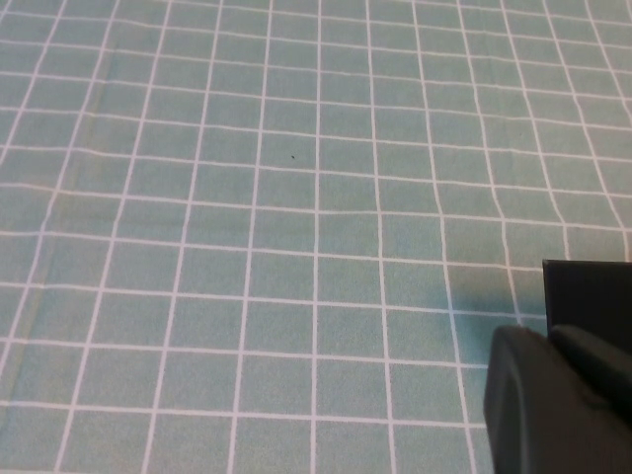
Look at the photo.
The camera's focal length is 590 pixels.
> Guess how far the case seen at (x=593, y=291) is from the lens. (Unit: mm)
The case seen at (x=593, y=291) sits about 338 millimetres away.
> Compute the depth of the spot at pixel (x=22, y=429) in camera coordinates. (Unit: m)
The spot at pixel (x=22, y=429) sits about 0.357 metres away.
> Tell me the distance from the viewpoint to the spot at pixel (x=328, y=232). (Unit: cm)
The depth is 45.0 centimetres.
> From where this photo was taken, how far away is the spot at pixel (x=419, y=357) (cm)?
Roughly 39.7 centimetres.
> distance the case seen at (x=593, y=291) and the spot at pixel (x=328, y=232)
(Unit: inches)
It comes to 7.4 inches.
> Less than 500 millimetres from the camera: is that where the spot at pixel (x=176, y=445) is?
Yes.
